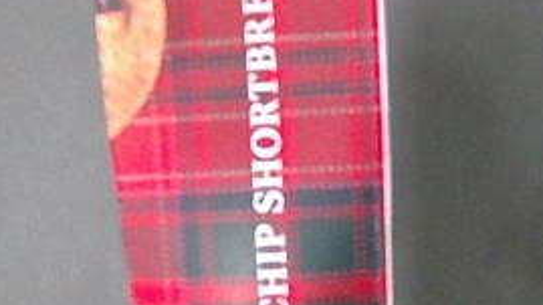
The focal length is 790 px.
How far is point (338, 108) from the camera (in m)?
0.110
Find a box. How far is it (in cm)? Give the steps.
Location: (251, 241)
Edges: (129, 285), (390, 261)
Size in the image = sqrt((390 - 129)**2 + (285 - 261)**2) = 262 px
Real size ~ 3.9 cm
Distance from the camera = focal length * real size / size in the image = 790 * 3.9 / 262 = 11.8 cm
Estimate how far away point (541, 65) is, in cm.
33.5
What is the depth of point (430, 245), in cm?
33.9
